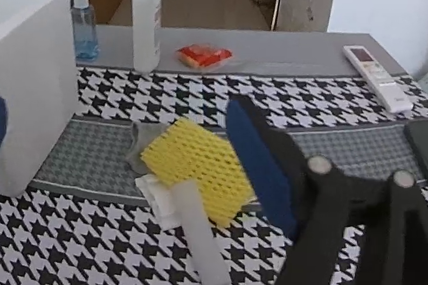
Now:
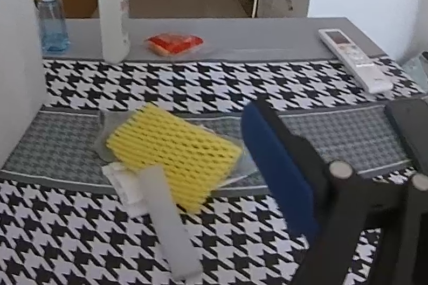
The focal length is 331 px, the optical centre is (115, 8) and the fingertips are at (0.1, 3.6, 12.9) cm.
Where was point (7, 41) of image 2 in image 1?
[45, 52]
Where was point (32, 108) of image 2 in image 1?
[64, 117]
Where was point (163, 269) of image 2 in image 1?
[193, 280]
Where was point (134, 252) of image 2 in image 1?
[166, 263]
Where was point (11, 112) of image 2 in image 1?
[43, 121]
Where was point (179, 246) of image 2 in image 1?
[209, 258]
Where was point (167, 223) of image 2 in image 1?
[198, 236]
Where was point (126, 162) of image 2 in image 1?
[160, 176]
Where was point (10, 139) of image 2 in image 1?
[41, 147]
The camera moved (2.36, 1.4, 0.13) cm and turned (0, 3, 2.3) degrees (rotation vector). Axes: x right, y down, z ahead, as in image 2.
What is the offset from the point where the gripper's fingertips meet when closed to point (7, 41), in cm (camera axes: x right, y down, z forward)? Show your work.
Match in image 1: (45, 52)
Lens distortion: too large to triangulate
Depth ≈ 31.0 cm
Right of the camera ≈ -10.6 cm
Down from the camera ≈ 3.1 cm
Offset = (right, down, depth) − fingertips = (-10.6, 3.1, 31.0) − (0.1, 3.6, 12.9) = (-10.7, -0.5, 18.1) cm
Would closing now pinch that exact spot? no
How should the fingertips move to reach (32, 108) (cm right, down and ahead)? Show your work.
Match in image 1: (64, 117)
Lens distortion: too large to triangulate
Depth ≈ 36.6 cm
Right of the camera ≈ -9.8 cm
Down from the camera ≈ 11.6 cm
Offset = (right, down, depth) − fingertips = (-9.8, 11.6, 36.6) − (0.1, 3.6, 12.9) = (-9.9, 8.0, 23.7) cm
Would closing now pinch that exact spot? no
